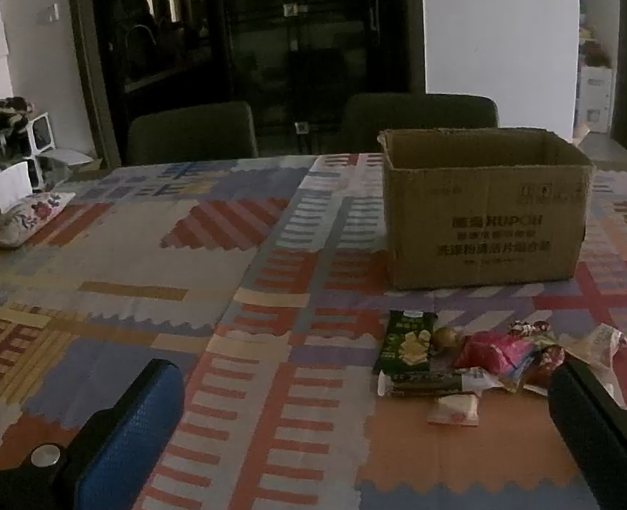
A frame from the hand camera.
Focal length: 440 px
Depth reading at point [592, 93]?
I'd say 3.01 metres.

Depth to point [39, 218], please.
It's 0.80 metres away.

Point [340, 475] is how far from the camera?
Around 0.32 metres.

Along the optical axis, what's the offset from point [216, 389] to point [259, 60]?
by 1.31 metres

At what distance from the camera does point [547, 51] appear?
It's 1.35 metres away.

Find the depth of point [555, 36].
1.31 metres or so.

How far are point [39, 218] and point [216, 389] from each other?
0.65 metres

Find the real distance, not the image one, between point [340, 475] and point [547, 51].
It comes to 1.62 metres.

